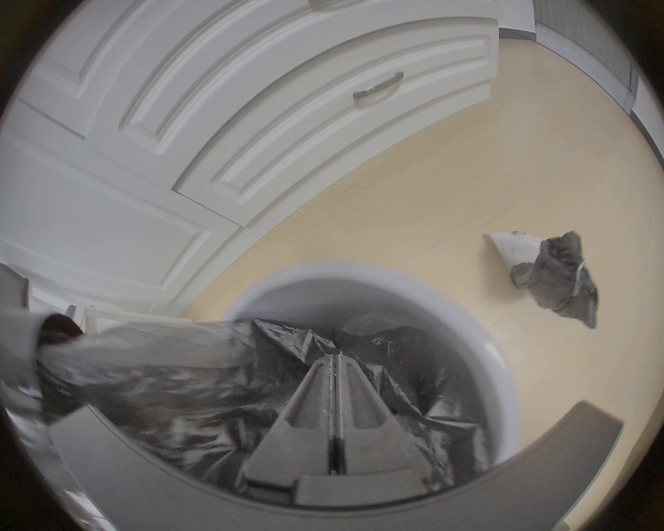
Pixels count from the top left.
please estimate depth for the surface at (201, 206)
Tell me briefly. Approximately 29.8 centimetres.
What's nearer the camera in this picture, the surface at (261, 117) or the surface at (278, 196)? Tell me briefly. The surface at (261, 117) is nearer.
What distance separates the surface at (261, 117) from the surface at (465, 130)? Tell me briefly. About 46.2 centimetres apart.
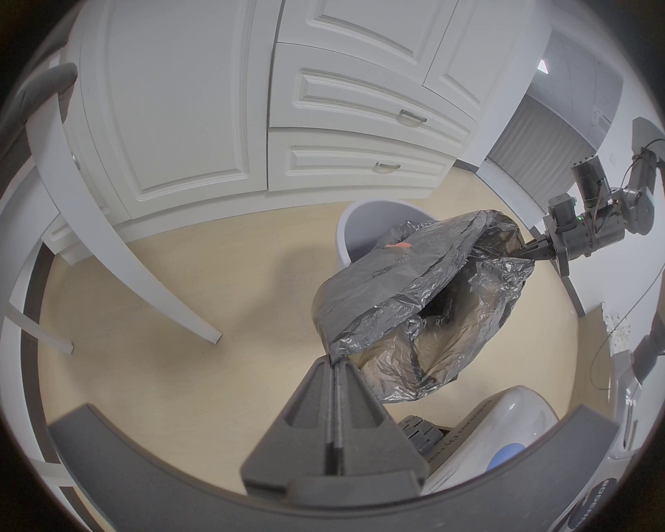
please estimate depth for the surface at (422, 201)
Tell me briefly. Approximately 81.7 centimetres.
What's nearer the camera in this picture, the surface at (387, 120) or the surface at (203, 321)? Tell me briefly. The surface at (203, 321) is nearer.
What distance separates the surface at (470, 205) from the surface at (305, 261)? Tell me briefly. About 123.5 centimetres apart.
